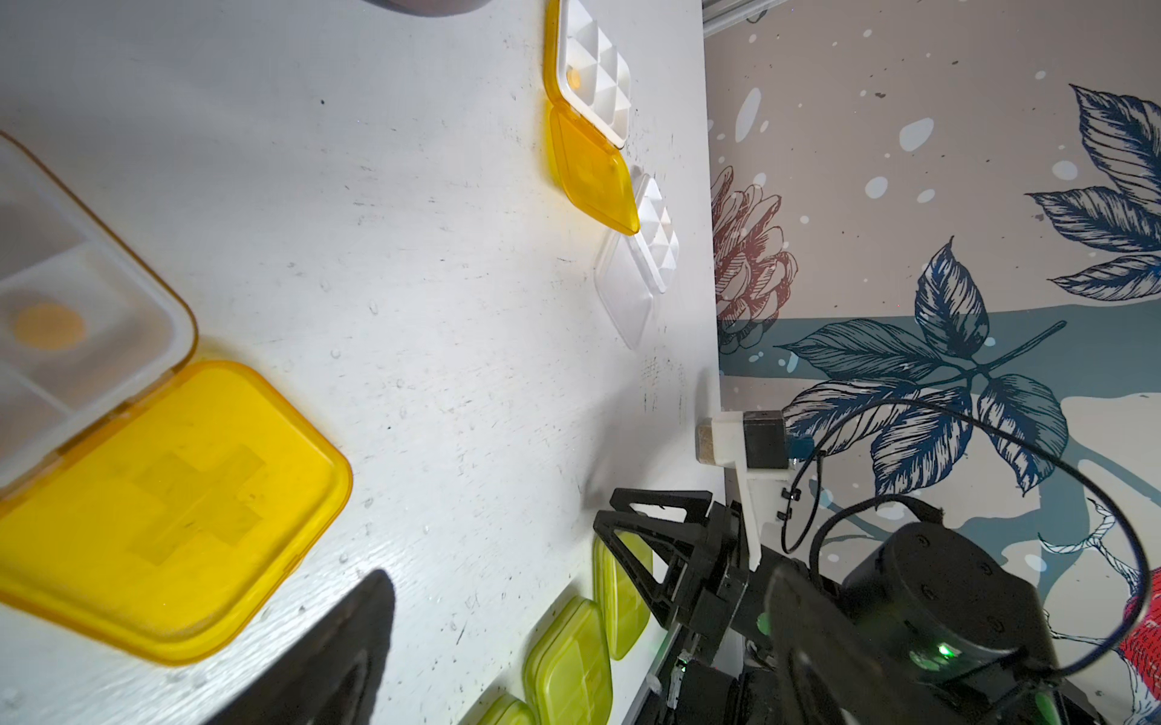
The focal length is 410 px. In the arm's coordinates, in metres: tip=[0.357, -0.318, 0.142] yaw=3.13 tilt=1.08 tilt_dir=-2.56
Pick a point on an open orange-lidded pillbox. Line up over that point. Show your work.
Open orange-lidded pillbox: pixel (158, 502)
Spot straight below the gripper: (323, 500)
Offset right in the picture ≈ -0.046 m
Offset up in the picture ≈ 0.009 m
Picture right, in the arm's axes = (cos(yaw), sin(yaw)) = (cos(3.13), sin(3.13)) = (-1.000, 0.012)
Picture up, in the arm's axes = (-sin(yaw), cos(yaw)) = (-0.012, -1.000)
Move = offset right × picture right + offset up × picture up = -0.046 × (-1.000, 0.012) + 0.009 × (-0.012, -1.000) = (0.046, -0.010) m
Goal = tip + move = (0.357, -0.318) + (0.046, -0.010) = (0.403, -0.328) m
Length of the move = √(0.046² + (-0.010)²) = 0.047 m
Lined up before the move (within 0.02 m)? 0.047 ≥ 0.02, so no
